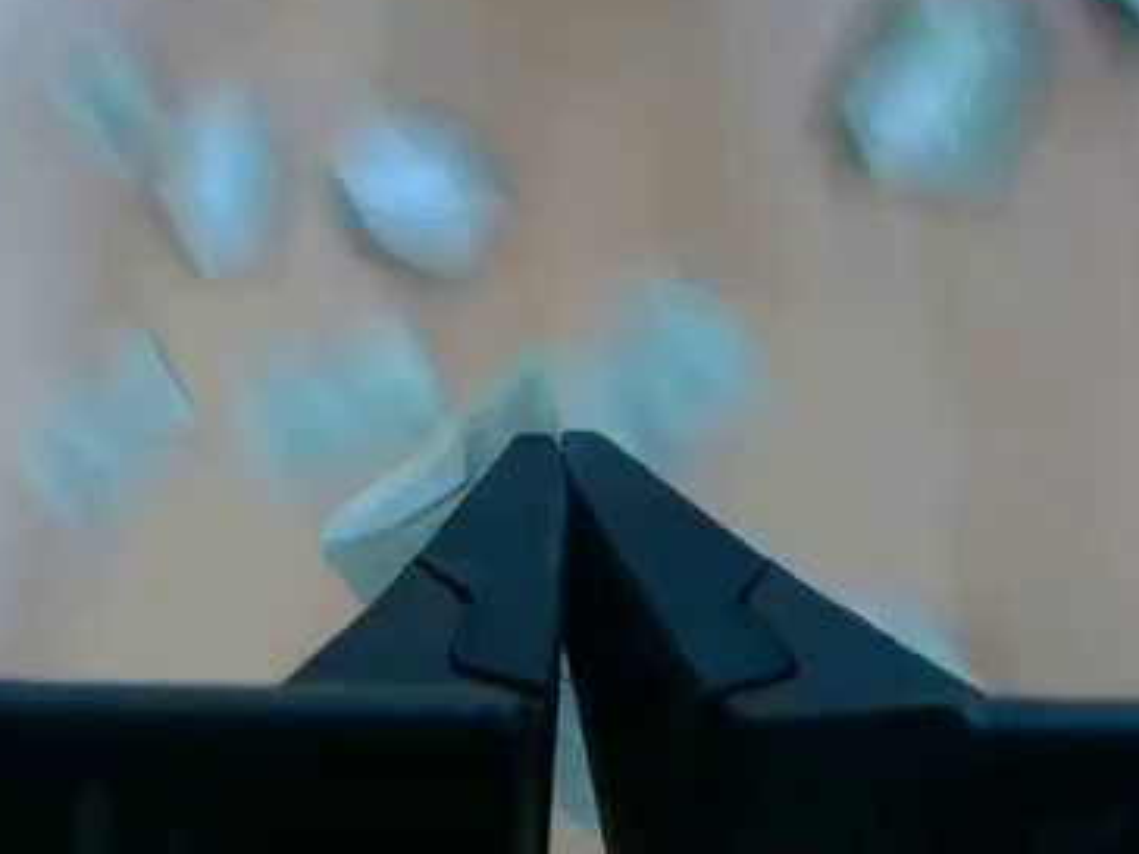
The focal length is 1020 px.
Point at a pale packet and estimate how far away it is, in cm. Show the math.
Pixel: (414, 508)
Endpoints: (336, 571), (556, 380)
Size in pixels = √((556 - 336)² + (571 - 380)²) = 291 px
True size ≈ 7.7 cm
Depth = focal length × true size / size in pixels = 1020 × 7.7 / 291 = 27.0 cm
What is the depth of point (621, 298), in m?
0.27
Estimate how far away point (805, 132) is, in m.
0.27
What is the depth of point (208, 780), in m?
0.04
